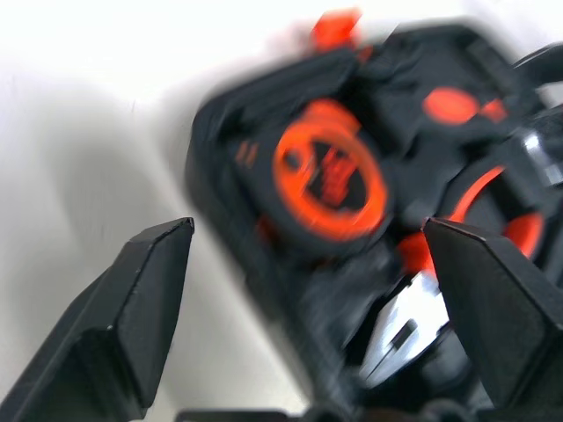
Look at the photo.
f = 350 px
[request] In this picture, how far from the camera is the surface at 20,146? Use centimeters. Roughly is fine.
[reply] 11 cm
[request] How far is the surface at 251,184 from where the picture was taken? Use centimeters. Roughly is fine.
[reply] 11 cm
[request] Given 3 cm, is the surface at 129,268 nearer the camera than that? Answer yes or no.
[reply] no
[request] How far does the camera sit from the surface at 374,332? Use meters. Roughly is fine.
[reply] 0.11 m
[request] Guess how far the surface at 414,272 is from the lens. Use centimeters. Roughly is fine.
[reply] 13 cm
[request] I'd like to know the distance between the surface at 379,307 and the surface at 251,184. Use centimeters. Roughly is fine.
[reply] 6 cm
